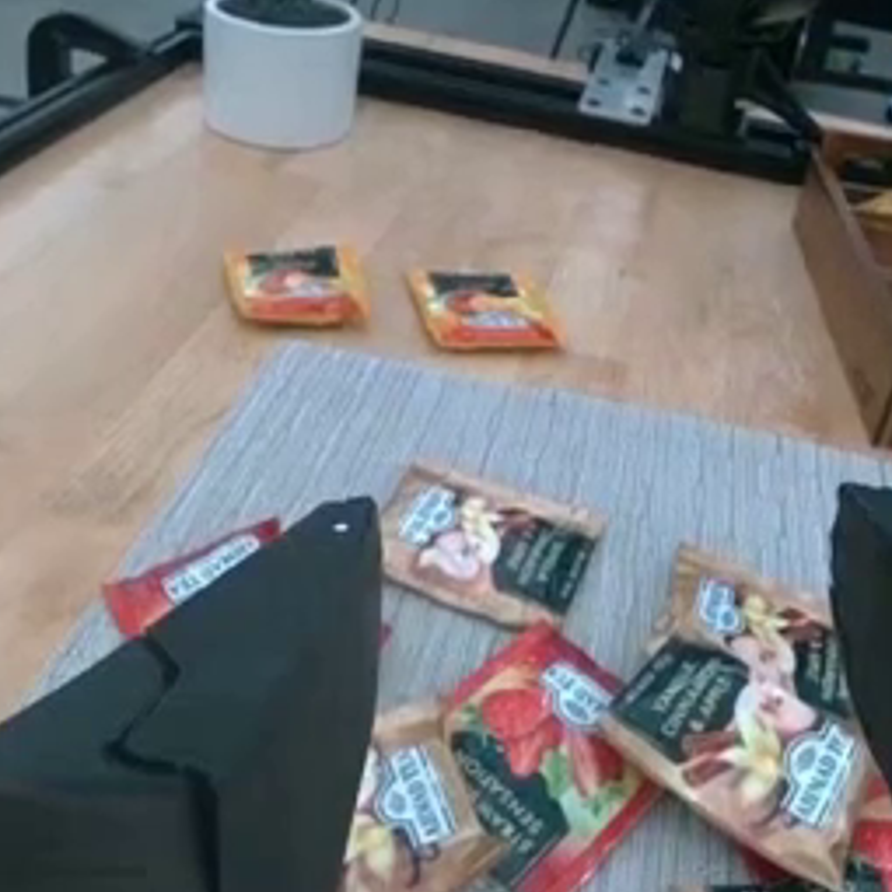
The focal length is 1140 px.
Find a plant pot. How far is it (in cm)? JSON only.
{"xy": [278, 68], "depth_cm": 65.9}
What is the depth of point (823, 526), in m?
0.435
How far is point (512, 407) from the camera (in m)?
0.475
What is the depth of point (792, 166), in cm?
74.7
